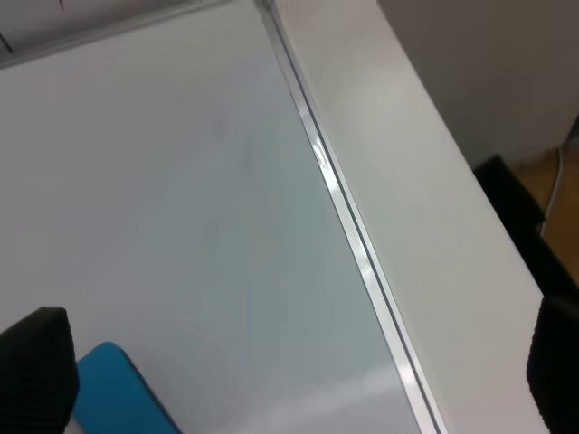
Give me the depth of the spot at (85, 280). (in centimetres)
47.3 centimetres
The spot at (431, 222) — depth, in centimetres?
45.9 centimetres
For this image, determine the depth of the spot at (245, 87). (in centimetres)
57.1 centimetres
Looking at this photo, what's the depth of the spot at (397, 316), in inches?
16.6 inches
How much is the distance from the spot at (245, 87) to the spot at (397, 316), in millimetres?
290 millimetres
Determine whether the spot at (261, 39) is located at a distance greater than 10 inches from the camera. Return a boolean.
true
